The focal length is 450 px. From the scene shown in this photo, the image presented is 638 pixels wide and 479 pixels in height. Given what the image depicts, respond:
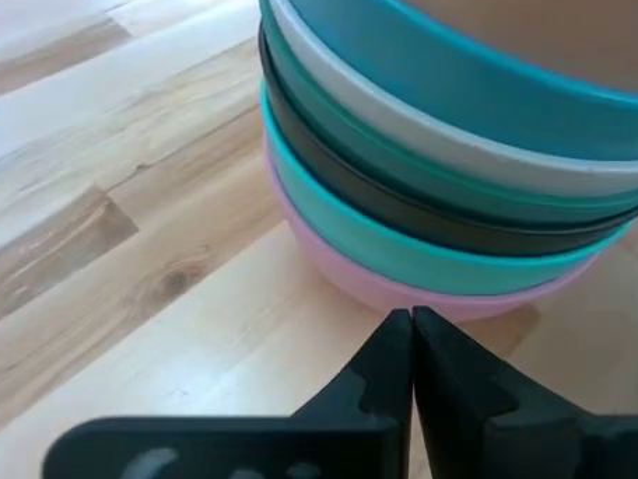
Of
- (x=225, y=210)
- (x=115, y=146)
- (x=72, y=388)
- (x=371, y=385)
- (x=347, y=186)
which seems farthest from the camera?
(x=115, y=146)

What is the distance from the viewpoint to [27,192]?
25.0 cm

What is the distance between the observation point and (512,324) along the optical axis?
0.220 metres

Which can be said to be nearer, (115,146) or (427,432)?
(427,432)

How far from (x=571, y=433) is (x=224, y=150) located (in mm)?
258

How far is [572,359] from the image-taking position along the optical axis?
211 mm

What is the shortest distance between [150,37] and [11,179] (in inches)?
5.33

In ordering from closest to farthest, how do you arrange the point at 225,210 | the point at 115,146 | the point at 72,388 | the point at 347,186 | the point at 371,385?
the point at 371,385, the point at 347,186, the point at 72,388, the point at 225,210, the point at 115,146

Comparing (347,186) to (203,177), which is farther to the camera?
(203,177)

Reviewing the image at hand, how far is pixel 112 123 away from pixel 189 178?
6.2 centimetres

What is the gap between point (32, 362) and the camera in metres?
0.203

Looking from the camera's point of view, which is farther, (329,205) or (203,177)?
(203,177)

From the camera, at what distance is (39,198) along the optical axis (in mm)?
249

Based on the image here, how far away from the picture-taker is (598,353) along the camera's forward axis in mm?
213

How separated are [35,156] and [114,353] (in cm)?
12.8

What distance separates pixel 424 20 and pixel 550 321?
187 mm

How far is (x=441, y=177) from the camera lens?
0.115 meters

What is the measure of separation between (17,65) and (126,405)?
23.1cm

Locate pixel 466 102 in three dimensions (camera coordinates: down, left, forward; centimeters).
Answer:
(-3.0, -3.2, 9.6)

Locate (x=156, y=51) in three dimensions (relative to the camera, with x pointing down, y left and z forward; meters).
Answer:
(-0.126, 0.108, 0.316)

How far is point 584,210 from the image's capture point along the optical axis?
11.7 cm

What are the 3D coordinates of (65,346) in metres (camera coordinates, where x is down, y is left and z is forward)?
(0.047, 0.109, 0.207)

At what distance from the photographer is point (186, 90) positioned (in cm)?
29.8
